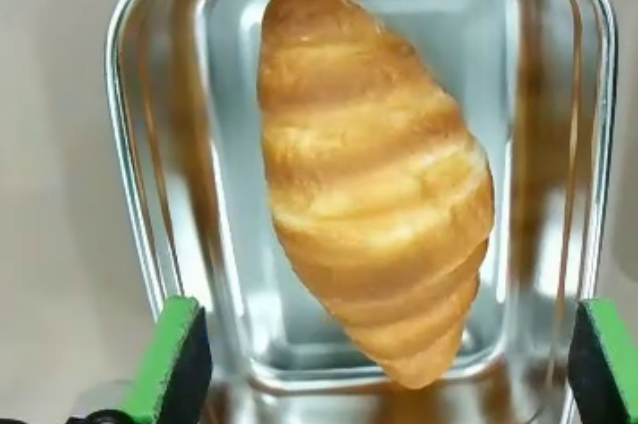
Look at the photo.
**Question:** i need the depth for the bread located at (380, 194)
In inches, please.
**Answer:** The camera is 7 in from the bread located at (380, 194).

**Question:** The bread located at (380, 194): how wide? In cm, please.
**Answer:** My estimate is 6 cm.

